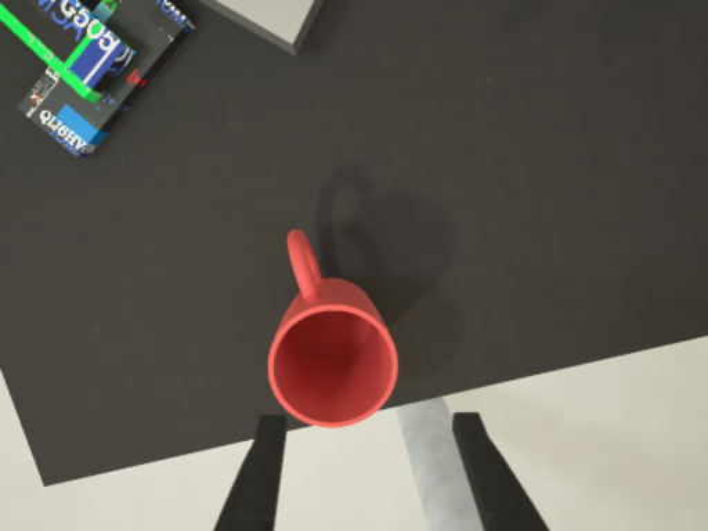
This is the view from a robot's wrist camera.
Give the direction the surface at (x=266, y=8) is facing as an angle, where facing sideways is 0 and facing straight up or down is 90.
90°
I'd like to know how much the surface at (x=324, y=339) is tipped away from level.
0°
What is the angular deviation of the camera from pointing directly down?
11°
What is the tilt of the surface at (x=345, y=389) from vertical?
3°
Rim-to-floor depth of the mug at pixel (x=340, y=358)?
4 inches
